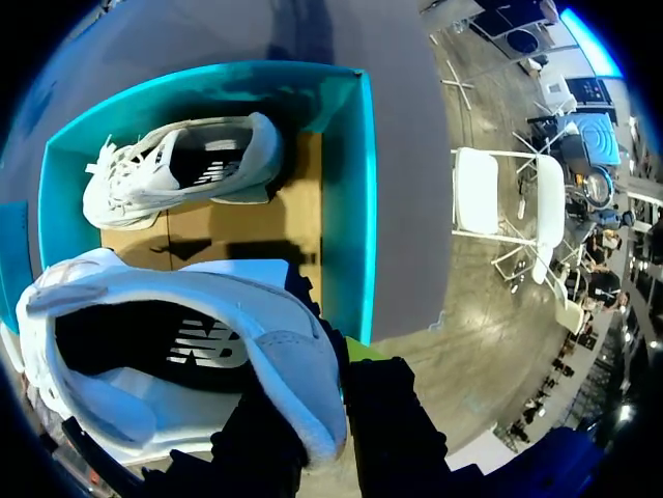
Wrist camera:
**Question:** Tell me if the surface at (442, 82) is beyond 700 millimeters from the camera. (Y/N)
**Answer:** Y

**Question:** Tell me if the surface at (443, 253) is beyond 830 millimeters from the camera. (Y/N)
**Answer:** N

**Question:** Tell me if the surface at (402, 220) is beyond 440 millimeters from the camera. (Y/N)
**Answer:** N

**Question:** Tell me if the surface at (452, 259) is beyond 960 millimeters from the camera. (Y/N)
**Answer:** Y

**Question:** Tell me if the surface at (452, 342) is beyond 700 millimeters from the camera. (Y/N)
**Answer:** Y

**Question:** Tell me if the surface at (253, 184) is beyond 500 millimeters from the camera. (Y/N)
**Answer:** N

